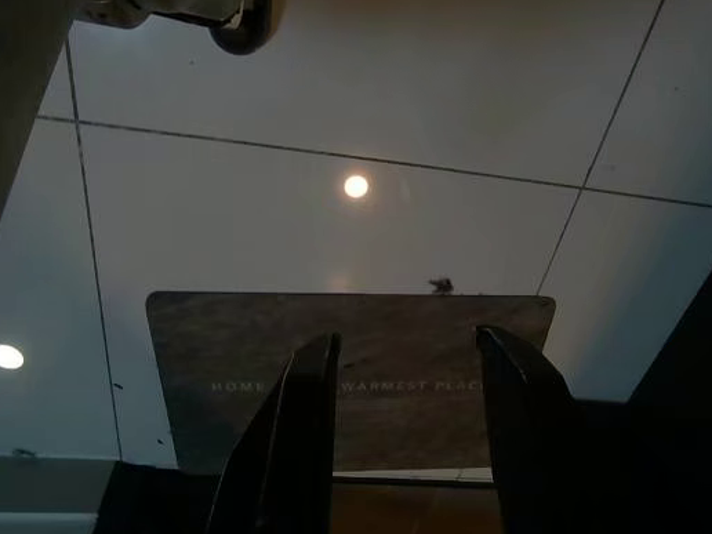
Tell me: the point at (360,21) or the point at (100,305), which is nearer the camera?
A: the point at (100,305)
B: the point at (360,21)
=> B
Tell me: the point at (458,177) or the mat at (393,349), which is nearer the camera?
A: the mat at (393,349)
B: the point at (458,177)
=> B
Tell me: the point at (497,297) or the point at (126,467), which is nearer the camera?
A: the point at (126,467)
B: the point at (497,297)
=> B
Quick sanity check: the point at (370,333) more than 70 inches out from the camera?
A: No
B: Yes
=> A
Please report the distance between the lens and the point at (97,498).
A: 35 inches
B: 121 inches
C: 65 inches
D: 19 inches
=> A
